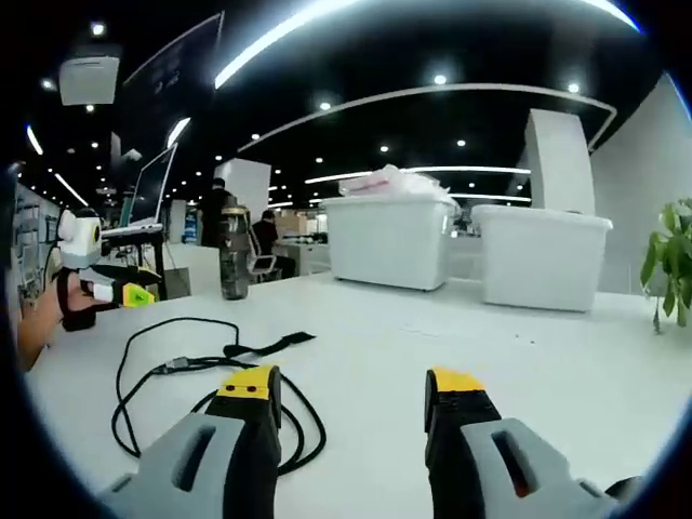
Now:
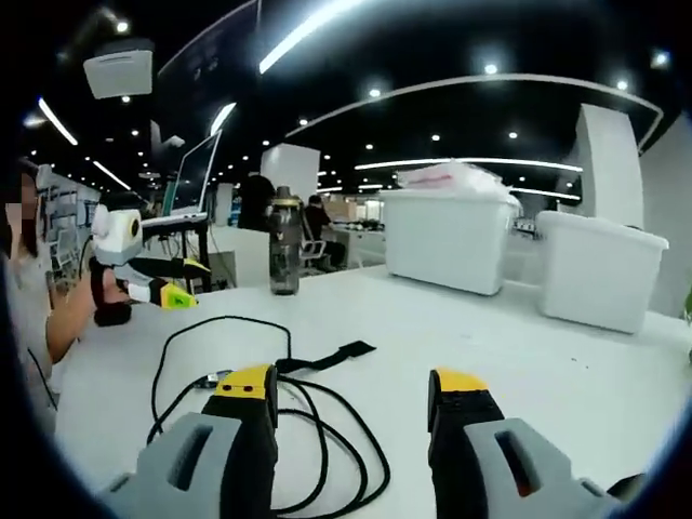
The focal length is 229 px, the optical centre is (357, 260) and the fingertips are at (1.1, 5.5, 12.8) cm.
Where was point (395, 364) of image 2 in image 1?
[339, 353]
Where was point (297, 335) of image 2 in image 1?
[245, 330]
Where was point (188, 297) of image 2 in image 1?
[147, 295]
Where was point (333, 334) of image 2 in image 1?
[278, 328]
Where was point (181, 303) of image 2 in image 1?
[140, 300]
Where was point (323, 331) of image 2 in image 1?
[270, 327]
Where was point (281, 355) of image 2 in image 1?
[229, 344]
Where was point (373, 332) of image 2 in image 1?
[315, 325]
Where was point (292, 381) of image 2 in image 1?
[241, 364]
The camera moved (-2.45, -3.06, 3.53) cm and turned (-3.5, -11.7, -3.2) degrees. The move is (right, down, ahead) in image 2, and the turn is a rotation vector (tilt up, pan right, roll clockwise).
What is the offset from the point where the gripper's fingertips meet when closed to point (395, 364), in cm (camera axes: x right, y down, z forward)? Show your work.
Same point in image 1: (339, 353)
Lens distortion: too large to triangulate
Estimated depth: about 26.9 cm
Right of the camera: about 4.8 cm
Down from the camera: about 13.5 cm
Offset = (right, down, depth) - fingertips = (4.8, 13.5, 26.9) - (1.1, 5.5, 12.8) = (3.7, 8.0, 14.1) cm
Between the fingers? no
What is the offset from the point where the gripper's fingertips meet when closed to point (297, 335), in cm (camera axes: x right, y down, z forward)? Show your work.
Same point in image 1: (245, 330)
Lens distortion: too large to triangulate
Estimated depth: about 33.0 cm
Right of the camera: about -9.3 cm
Down from the camera: about 11.6 cm
Offset = (right, down, depth) - fingertips = (-9.3, 11.6, 33.0) - (1.1, 5.5, 12.8) = (-10.4, 6.1, 20.2) cm
Between the fingers? no
